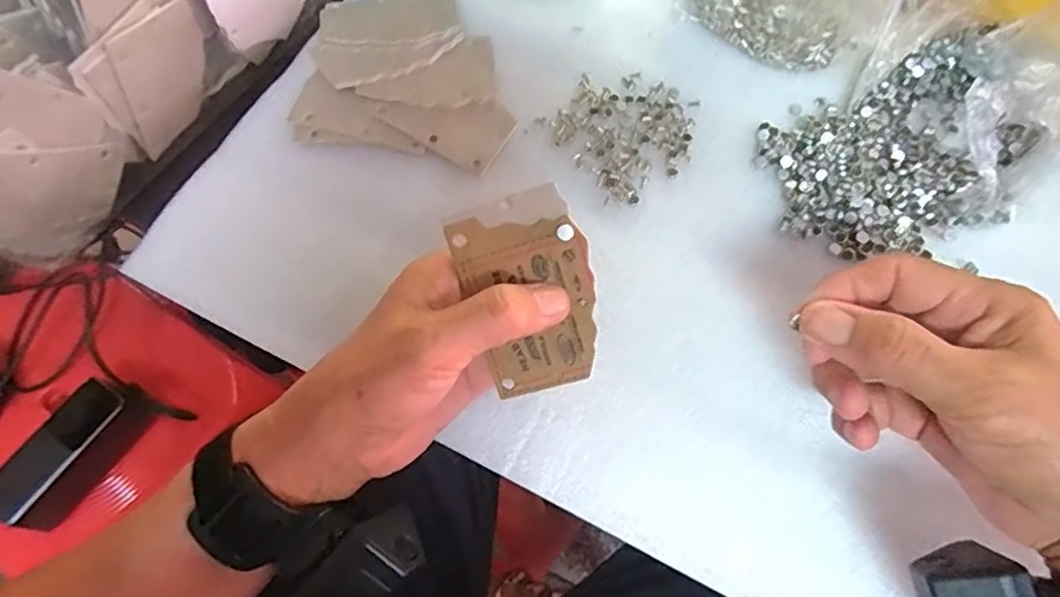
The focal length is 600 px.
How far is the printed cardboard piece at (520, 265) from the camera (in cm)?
25.6
